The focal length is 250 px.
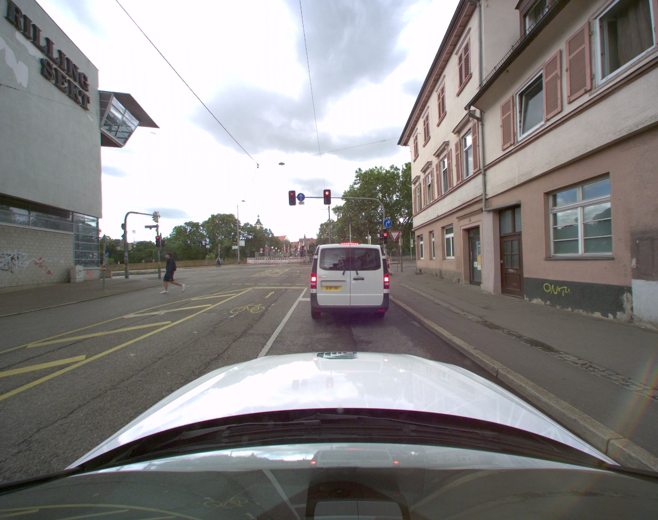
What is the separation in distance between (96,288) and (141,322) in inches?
447

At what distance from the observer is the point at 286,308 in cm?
736

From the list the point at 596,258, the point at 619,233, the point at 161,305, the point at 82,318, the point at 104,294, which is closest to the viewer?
the point at 619,233

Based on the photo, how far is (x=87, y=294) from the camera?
1188 cm

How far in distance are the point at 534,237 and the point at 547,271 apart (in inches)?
41.4

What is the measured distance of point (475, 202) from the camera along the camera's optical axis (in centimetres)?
1011

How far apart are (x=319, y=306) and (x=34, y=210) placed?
63.6 feet

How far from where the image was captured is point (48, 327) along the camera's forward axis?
584cm

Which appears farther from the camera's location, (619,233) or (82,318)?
(82,318)

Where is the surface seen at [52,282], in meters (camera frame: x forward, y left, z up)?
(15.23, 17.38, -1.45)

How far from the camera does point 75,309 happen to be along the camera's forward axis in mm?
8144

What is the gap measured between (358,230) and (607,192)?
4521cm

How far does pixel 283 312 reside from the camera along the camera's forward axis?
22.9ft

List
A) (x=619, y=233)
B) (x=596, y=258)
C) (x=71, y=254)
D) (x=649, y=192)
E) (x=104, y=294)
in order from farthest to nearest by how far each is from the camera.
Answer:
(x=71, y=254)
(x=104, y=294)
(x=596, y=258)
(x=619, y=233)
(x=649, y=192)

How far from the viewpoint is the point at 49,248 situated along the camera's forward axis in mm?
15081

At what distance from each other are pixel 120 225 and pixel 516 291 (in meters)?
27.6

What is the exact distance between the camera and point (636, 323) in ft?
15.7

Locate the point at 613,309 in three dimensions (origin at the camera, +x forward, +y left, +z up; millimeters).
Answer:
(5204, -5915, -1067)

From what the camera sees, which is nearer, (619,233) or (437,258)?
(619,233)

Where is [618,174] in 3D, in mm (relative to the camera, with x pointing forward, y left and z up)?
(5057, -5847, 1700)

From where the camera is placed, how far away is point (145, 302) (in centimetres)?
896

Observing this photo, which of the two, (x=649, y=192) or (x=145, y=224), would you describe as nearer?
(x=649, y=192)

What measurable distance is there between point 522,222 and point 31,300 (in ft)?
62.3
